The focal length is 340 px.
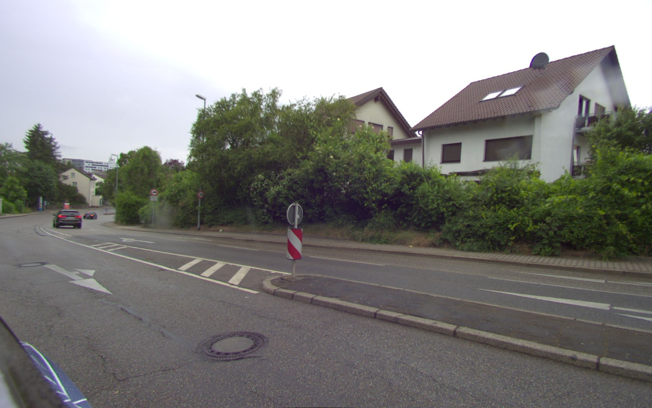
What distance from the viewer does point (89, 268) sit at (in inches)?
353

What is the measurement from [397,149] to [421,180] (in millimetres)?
15663

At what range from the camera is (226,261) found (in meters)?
10.3

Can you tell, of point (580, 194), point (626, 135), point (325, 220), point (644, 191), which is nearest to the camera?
point (644, 191)

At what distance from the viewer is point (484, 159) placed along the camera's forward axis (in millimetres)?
22086

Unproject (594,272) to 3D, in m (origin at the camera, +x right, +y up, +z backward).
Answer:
(7.36, -1.83, -9.14)

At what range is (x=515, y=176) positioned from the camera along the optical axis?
1397cm

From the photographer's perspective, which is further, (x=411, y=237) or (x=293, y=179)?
(x=293, y=179)

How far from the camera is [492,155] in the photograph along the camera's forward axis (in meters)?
21.8

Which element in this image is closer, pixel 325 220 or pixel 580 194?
pixel 580 194

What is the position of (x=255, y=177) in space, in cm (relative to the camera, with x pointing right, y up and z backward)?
(-416, 152, -2147)

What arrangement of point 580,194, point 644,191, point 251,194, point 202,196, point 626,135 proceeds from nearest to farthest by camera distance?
point 644,191 < point 580,194 < point 626,135 < point 251,194 < point 202,196

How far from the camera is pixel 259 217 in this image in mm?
21966

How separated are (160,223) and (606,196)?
32979 millimetres

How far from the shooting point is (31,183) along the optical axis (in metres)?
76.9

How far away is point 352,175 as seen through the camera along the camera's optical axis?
1634 centimetres

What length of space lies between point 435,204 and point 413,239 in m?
1.76

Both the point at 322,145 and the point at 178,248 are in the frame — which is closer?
the point at 178,248

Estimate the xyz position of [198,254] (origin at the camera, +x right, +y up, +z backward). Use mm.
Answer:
(-4405, -1815, -12214)

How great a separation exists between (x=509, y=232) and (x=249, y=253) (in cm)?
965

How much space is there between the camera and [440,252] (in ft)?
41.5

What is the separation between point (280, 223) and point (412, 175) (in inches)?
369

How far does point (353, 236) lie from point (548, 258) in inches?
324
